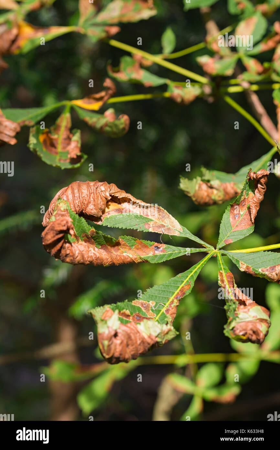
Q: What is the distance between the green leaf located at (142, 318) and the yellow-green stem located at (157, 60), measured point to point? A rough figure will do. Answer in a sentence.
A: The green leaf located at (142, 318) and the yellow-green stem located at (157, 60) sit about 28 cm from each other.
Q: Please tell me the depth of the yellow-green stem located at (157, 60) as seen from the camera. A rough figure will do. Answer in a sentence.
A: Along the camera's viewing axis, the yellow-green stem located at (157, 60) is 49 cm out.
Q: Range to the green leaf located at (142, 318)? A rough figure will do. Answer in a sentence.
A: Seen from the camera, the green leaf located at (142, 318) lies at a depth of 33 cm.
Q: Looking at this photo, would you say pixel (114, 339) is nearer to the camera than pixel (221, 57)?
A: Yes.
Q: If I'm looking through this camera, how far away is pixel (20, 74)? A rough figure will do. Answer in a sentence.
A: Relative to the camera, pixel (20, 74) sits at a depth of 67 cm.
